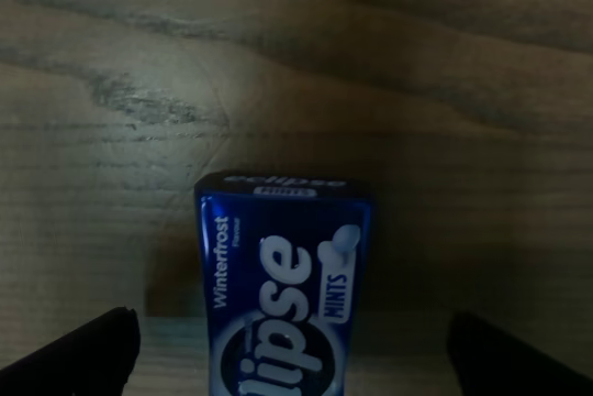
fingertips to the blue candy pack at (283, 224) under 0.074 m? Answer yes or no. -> Yes
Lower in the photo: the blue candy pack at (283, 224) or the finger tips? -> The finger tips
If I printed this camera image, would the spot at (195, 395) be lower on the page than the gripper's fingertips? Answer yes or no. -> Yes
